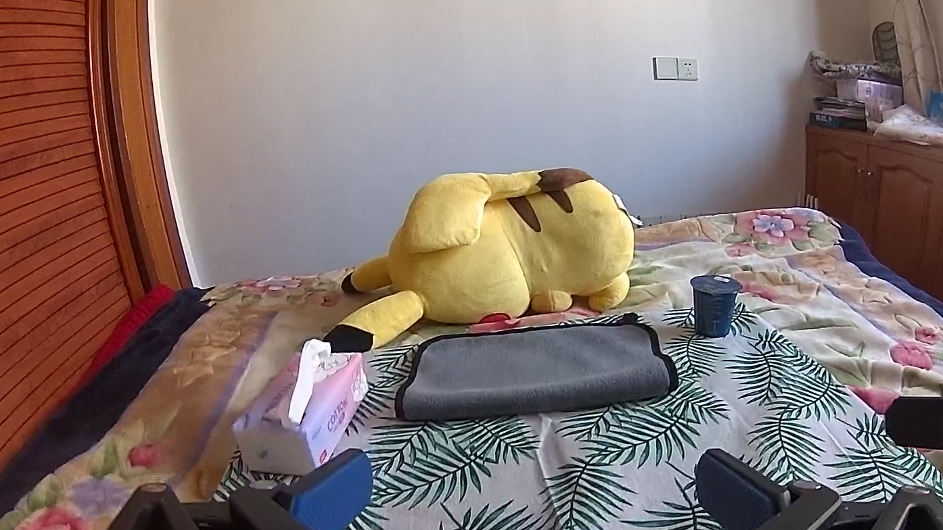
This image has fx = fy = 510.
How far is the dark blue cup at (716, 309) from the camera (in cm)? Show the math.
Physical size ≈ 8.4 cm
Opposite edges: (714, 274), (719, 337)
Apparent size = √((719 − 714)² + (337 − 274)²) = 63 px
Depth = focal length × physical size / apparent size = 510 × 8.4 / 63 = 68.0 cm
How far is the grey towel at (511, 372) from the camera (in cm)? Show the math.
Physical size ≈ 29.6 cm
Opposite edges: (400, 385), (667, 356)
Apparent size = √((667 − 400)² + (385 − 356)²) = 269 px
Depth = focal length × physical size / apparent size = 510 × 29.6 / 269 = 56.1 cm
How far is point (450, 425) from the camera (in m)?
0.50
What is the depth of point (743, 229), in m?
1.06
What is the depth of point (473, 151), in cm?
167.0
